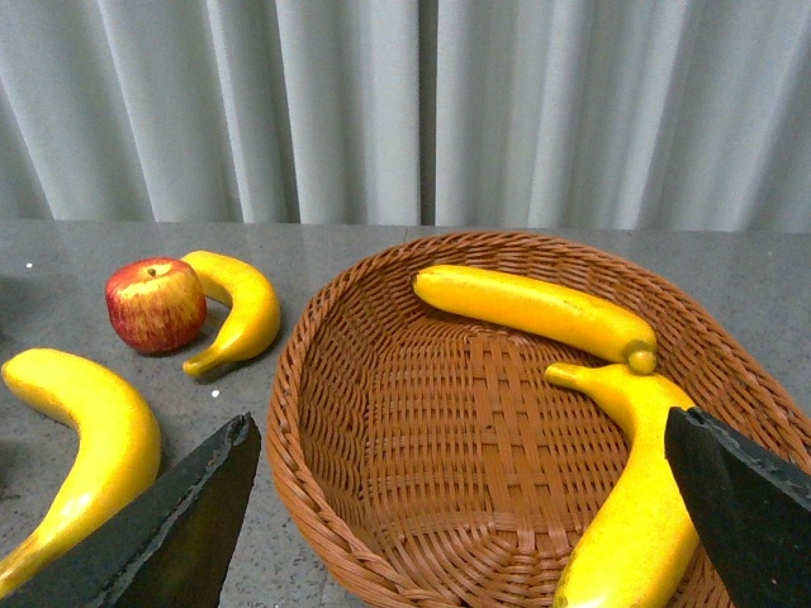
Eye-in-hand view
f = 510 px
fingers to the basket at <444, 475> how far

18.8 cm

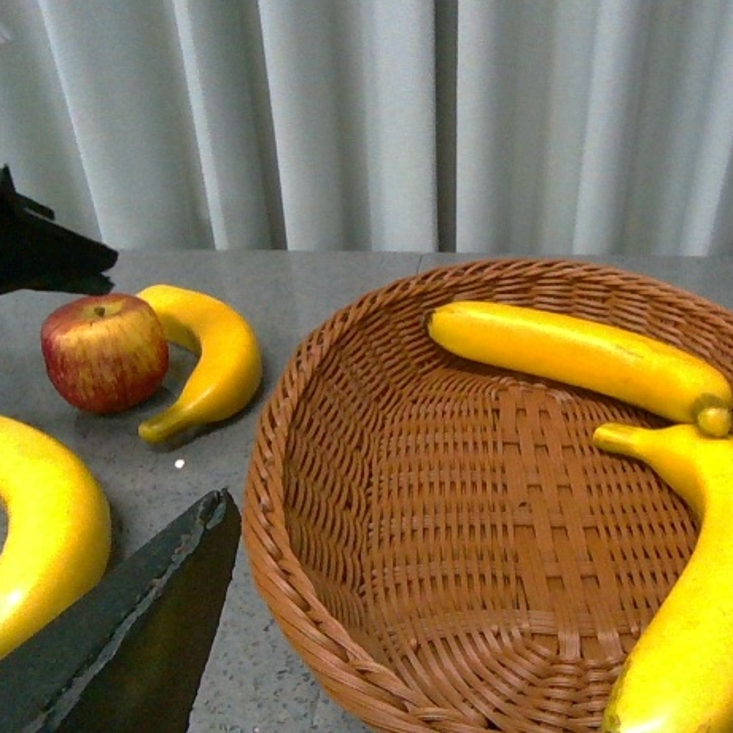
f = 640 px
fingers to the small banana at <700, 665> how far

14.1 cm

